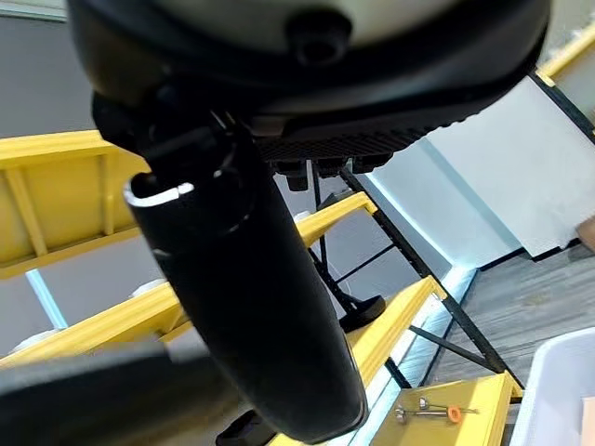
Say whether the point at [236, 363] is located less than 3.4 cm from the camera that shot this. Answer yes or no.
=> No
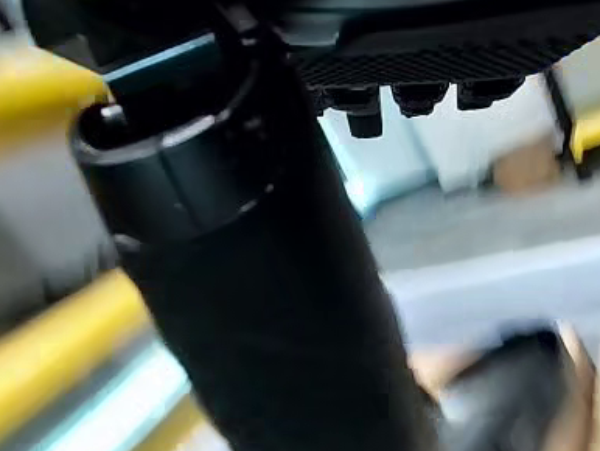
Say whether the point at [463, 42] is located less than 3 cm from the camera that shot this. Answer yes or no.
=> No
